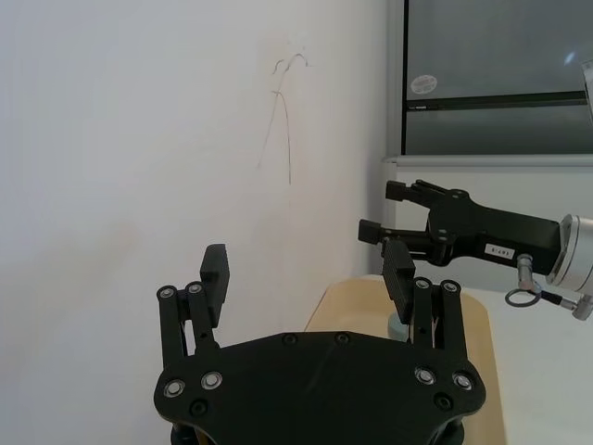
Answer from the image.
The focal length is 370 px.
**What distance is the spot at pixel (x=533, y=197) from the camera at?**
~0.820 m

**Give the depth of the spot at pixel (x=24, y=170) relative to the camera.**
~0.178 m

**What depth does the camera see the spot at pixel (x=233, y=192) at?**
~0.357 m

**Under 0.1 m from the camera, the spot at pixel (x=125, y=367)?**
No

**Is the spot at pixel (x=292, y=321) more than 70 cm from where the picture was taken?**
No

